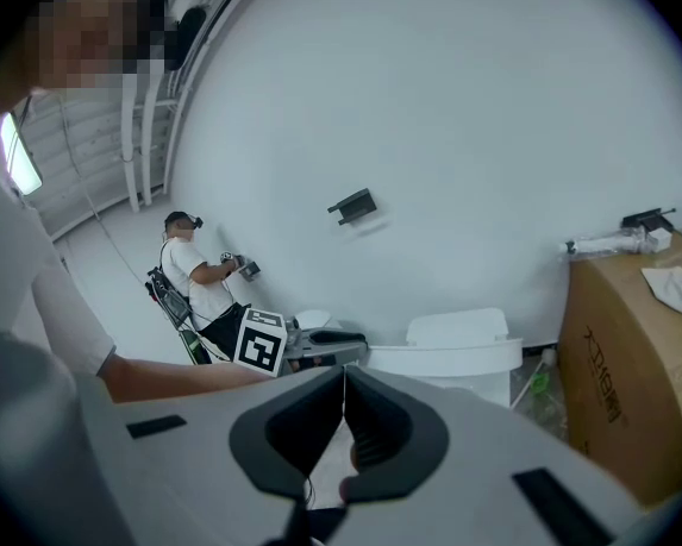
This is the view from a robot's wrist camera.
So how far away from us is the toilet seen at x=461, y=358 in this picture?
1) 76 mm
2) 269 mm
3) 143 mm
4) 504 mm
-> 4
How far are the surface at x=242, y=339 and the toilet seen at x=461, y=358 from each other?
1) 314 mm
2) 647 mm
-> 2
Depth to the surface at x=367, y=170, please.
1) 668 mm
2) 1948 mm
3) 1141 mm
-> 1
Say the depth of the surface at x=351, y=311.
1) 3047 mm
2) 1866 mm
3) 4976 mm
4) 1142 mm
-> 4
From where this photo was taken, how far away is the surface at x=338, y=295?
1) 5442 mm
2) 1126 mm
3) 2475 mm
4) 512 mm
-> 2
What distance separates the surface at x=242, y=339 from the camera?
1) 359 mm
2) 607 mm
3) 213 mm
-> 3
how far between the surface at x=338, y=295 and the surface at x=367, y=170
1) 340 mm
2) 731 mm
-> 2
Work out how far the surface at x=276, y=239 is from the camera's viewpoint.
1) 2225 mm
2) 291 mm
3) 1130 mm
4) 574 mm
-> 3
